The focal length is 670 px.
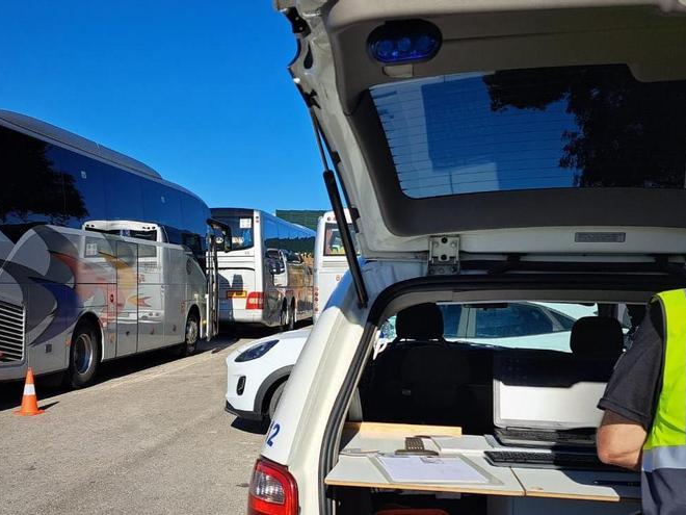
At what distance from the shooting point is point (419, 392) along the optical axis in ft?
11.9

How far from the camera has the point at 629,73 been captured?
5.97ft

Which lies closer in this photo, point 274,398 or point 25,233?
point 274,398

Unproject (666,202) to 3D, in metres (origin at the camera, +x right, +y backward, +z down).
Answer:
(1.13, -2.32, -0.19)

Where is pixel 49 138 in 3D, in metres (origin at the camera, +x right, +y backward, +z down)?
(-4.13, -9.50, -1.67)

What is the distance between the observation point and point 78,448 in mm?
6490

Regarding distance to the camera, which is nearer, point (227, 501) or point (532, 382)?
point (532, 382)

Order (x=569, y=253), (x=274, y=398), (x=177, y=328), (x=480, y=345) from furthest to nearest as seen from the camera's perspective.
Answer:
(x=177, y=328), (x=274, y=398), (x=480, y=345), (x=569, y=253)

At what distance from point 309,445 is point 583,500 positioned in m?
1.07

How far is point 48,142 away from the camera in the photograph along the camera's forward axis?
943 cm

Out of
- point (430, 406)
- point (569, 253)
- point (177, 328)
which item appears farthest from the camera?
point (177, 328)

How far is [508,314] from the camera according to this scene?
5.82m

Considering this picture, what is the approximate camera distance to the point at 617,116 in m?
2.05

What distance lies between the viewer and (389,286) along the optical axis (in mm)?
2521

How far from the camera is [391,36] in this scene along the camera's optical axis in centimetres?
154

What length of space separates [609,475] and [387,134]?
1463 millimetres

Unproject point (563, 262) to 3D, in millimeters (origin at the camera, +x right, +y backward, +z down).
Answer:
(834, -2520, 20)

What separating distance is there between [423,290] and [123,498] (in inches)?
142

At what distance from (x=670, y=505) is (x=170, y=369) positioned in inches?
455

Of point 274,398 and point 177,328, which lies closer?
point 274,398

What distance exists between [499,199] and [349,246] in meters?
0.57

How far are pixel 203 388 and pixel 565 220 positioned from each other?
8.36 meters

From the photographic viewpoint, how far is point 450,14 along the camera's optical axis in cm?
139
